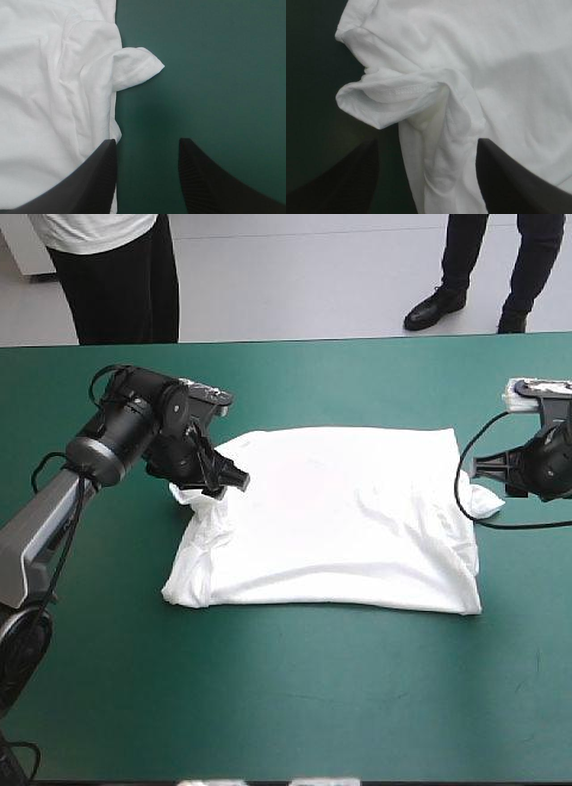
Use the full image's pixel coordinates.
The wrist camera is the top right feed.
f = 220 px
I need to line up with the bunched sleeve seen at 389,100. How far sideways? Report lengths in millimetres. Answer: 34 millimetres to the left.
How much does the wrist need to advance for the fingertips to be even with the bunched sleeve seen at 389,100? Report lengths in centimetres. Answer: 7.7 centimetres.
